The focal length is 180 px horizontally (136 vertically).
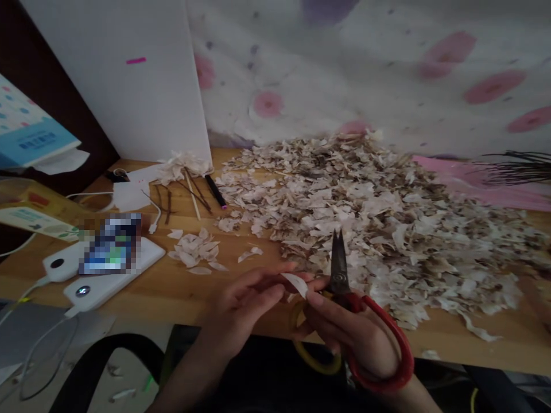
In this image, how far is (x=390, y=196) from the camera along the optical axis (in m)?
0.424

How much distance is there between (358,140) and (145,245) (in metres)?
0.622

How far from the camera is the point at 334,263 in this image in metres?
0.211

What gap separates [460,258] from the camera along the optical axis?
1.147 feet

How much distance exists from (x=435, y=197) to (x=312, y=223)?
0.326 meters

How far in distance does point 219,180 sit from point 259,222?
191 mm

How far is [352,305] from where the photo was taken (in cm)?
19.1

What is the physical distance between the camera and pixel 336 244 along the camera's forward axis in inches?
8.64

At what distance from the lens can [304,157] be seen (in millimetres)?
525

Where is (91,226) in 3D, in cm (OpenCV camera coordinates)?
(-35.4, 5.1, 30.2)

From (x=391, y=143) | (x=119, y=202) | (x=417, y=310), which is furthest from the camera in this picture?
(x=391, y=143)

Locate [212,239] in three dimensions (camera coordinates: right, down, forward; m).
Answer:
(-0.129, 0.086, 0.348)

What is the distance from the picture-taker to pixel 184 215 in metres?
0.384

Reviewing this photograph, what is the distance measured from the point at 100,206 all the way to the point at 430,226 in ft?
2.322

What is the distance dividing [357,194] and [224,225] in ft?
1.005

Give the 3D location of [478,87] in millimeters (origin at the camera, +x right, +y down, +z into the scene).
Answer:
(411, -324, 438)

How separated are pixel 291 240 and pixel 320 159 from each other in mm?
311

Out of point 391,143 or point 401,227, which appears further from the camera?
point 391,143

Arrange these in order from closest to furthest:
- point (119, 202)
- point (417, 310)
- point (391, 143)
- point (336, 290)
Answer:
1. point (336, 290)
2. point (417, 310)
3. point (119, 202)
4. point (391, 143)

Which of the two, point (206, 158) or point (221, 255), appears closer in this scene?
point (221, 255)

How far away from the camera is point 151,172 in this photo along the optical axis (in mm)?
462

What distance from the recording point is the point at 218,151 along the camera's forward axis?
56.5cm

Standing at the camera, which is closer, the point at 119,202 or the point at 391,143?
the point at 119,202
